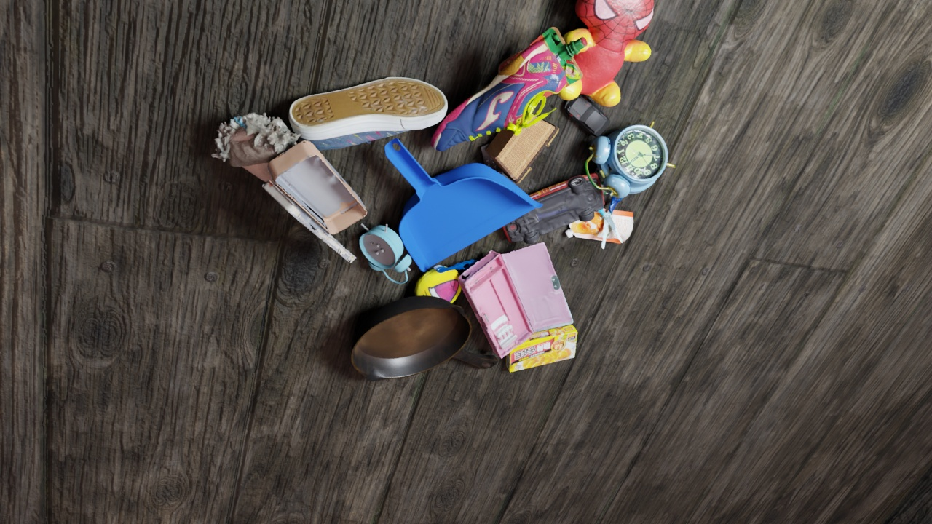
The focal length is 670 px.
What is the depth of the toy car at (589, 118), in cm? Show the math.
Edge pixels: (567, 101), (604, 132)
Actual size across the view ~ 8.2 cm
Apparent size = sqrt((604 - 567)**2 + (132 - 101)**2) = 48 px
Depth = focal length * actual size / apparent size = 670 * 8.2 / 48 = 114.5 cm
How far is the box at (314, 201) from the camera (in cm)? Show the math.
Edge pixels: (269, 170), (355, 256)
Actual size across the view ~ 18.2 cm
Apparent size = sqrt((355 - 269)**2 + (256 - 170)**2) = 122 px
Depth = focal length * actual size / apparent size = 670 * 18.2 / 122 = 100.0 cm
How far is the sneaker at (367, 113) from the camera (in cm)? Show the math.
Edge pixels: (292, 129), (443, 95)
Actual size across the view ~ 23.5 cm
Apparent size = sqrt((443 - 292)**2 + (129 - 95)**2) = 155 px
Depth = focal length * actual size / apparent size = 670 * 23.5 / 155 = 101.6 cm
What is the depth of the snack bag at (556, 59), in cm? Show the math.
Edge pixels: (498, 73), (581, 73)
Actual size across the view ~ 12.7 cm
Apparent size = 581 - 498 = 83 px
Depth = focal length * actual size / apparent size = 670 * 12.7 / 83 = 102.5 cm
